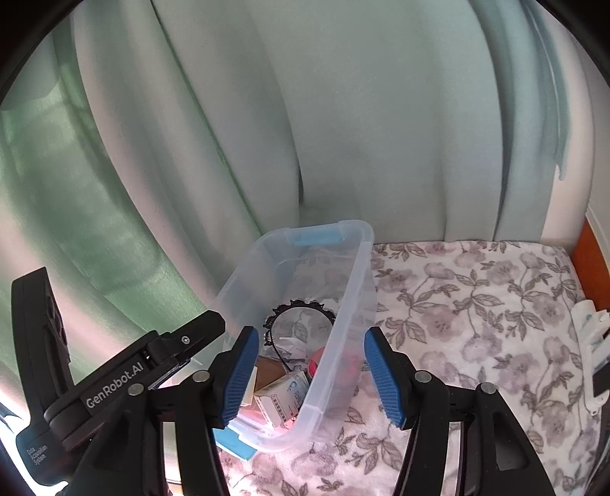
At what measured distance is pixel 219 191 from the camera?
37.0cm

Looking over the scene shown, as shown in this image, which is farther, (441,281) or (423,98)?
(441,281)

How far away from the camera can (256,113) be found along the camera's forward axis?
319 mm

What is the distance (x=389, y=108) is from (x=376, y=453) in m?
0.47

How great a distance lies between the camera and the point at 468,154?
25.7 centimetres

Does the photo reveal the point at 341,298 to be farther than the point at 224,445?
Yes

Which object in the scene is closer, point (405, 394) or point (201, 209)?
point (405, 394)

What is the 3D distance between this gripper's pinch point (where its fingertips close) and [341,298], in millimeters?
332

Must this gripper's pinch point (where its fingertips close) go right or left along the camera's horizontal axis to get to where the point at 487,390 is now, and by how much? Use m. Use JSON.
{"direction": "right", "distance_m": 0.064}

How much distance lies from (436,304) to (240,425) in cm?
34.3

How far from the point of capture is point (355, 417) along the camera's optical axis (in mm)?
280

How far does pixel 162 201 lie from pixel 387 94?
36.0 cm

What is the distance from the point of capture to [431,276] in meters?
0.40

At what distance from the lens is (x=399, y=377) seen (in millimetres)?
75

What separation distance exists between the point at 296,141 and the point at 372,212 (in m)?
0.19

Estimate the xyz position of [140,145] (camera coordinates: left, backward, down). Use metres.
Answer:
(0.252, -0.246, -0.183)

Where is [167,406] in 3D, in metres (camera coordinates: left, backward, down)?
(0.049, -0.060, 0.048)

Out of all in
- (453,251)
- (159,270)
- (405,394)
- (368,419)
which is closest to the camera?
(405,394)

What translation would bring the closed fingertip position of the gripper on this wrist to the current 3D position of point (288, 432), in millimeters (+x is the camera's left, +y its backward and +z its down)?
(18, -28, 97)

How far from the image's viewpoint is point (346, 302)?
23.5cm

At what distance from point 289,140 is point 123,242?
33.2 cm

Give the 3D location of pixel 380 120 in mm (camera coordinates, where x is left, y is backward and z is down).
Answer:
(-103, -280, -214)

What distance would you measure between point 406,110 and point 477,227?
254mm

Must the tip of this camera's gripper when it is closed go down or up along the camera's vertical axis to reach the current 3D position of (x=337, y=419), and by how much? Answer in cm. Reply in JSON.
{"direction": "down", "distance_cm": 16.0}

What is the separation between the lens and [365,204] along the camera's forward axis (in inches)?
16.39

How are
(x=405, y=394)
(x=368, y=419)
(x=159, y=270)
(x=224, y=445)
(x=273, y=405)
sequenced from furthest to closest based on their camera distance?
(x=159, y=270)
(x=368, y=419)
(x=273, y=405)
(x=224, y=445)
(x=405, y=394)

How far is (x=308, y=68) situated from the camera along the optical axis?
235 mm
